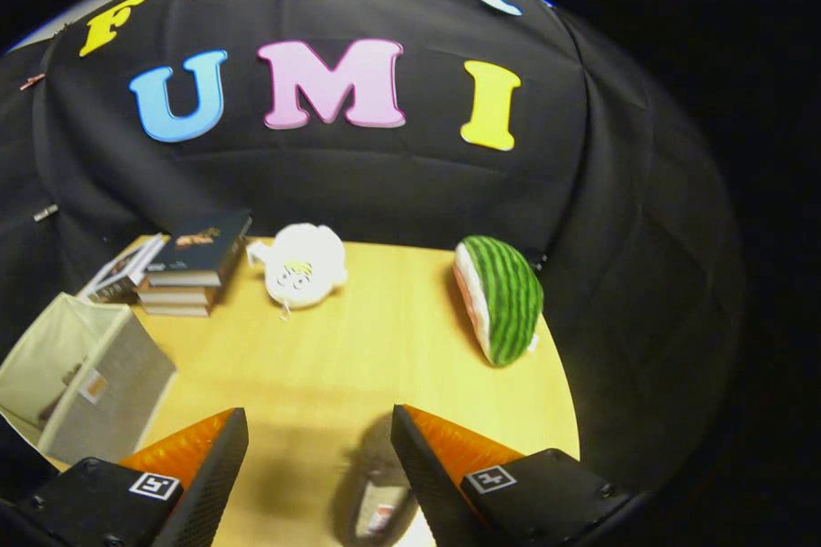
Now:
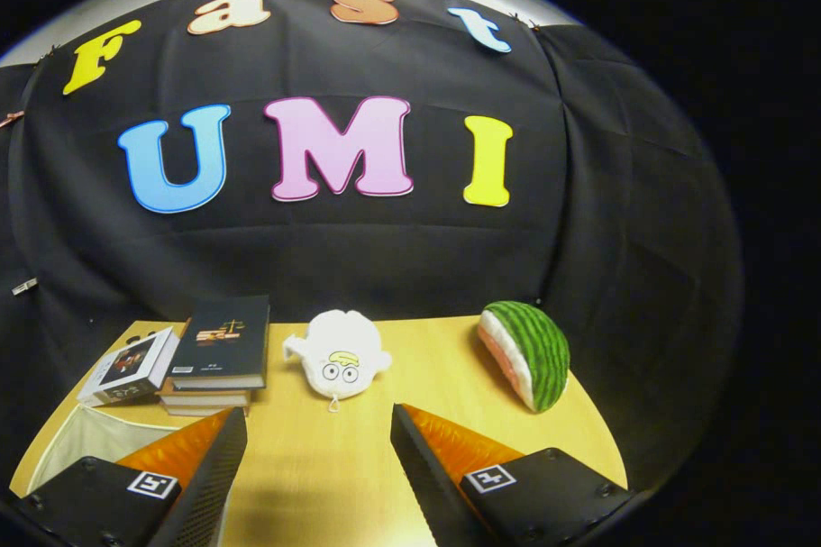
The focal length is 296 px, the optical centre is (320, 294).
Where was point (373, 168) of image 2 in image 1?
[363, 101]
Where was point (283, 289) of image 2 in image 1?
[272, 209]
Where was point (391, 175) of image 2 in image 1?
[381, 107]
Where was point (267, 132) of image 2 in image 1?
[261, 72]
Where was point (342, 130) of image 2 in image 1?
[331, 67]
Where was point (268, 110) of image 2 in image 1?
[261, 52]
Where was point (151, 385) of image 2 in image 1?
[131, 282]
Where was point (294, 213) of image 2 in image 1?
[285, 139]
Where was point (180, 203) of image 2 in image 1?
[183, 132]
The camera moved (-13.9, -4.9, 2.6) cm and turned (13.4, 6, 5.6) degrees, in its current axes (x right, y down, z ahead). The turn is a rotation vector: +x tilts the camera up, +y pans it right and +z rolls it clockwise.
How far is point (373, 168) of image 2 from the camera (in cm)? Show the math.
Match in image 1: (363, 101)
Lens distortion: too large to triangulate
Estimated depth ≈ 68.1 cm
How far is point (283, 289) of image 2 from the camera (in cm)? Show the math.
Match in image 1: (272, 209)
Lens distortion: too large to triangulate
Estimated depth ≈ 83.6 cm
